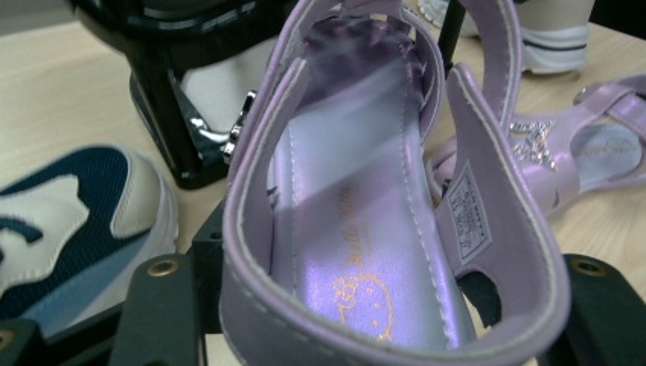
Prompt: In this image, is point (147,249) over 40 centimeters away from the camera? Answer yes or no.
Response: No

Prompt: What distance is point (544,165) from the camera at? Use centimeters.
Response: 17.9 centimeters

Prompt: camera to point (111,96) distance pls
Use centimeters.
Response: 28.3 centimeters

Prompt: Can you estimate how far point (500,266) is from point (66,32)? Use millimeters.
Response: 464 millimeters

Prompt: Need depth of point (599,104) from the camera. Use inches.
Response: 7.6 inches

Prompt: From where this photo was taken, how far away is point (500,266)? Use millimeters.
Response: 64 millimeters

